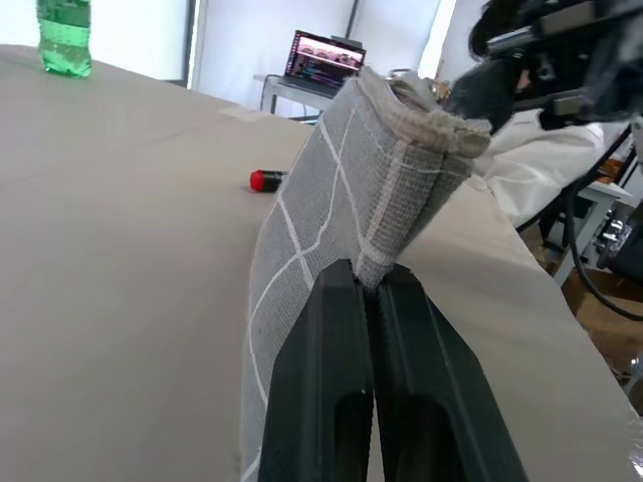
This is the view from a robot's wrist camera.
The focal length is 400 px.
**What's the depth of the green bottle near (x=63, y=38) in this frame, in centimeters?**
The depth is 53.4 centimeters.

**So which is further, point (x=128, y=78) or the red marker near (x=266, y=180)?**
Point (x=128, y=78) is further.

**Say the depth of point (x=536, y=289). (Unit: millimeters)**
It's roughly 317 millimeters from the lens.

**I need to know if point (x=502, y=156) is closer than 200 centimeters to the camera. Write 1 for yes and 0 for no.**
1

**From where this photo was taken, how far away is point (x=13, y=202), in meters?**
Looks like 0.234 meters.

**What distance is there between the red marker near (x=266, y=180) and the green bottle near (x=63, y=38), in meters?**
roughly 0.425 meters

